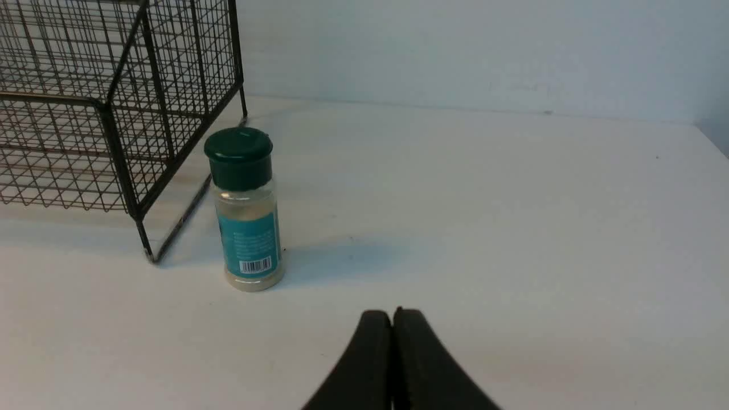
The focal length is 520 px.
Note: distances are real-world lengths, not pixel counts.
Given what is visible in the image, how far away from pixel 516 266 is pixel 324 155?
0.683 feet

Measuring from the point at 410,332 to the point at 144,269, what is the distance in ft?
0.938

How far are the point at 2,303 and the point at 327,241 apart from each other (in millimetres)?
202

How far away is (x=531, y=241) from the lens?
1.241ft

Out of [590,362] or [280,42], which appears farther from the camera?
[280,42]

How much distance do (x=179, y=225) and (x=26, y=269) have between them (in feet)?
0.320

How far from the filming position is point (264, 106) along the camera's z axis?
0.562 m

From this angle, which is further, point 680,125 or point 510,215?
point 680,125

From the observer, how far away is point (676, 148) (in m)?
0.505

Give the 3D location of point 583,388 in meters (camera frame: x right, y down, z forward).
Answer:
(0.109, 0.091, 0.272)

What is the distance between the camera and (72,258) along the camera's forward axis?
34.7 centimetres

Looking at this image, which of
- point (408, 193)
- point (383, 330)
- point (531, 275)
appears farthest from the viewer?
point (408, 193)

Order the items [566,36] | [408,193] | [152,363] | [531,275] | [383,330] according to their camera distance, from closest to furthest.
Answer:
[383,330] < [152,363] < [531,275] < [408,193] < [566,36]

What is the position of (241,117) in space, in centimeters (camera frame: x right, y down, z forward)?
(-13.9, -10.1, 53.5)

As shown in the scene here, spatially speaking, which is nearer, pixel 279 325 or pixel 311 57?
pixel 279 325

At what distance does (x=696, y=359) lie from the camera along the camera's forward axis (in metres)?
0.290

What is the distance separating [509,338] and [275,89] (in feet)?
1.310

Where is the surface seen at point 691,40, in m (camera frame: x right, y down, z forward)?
(0.311, -0.171, 0.511)

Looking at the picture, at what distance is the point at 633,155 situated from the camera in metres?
0.494

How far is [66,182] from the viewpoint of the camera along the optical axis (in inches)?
16.34

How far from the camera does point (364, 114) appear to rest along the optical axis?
0.553 m

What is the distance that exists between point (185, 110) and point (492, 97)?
0.316m

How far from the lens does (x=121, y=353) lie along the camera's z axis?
28.3 cm
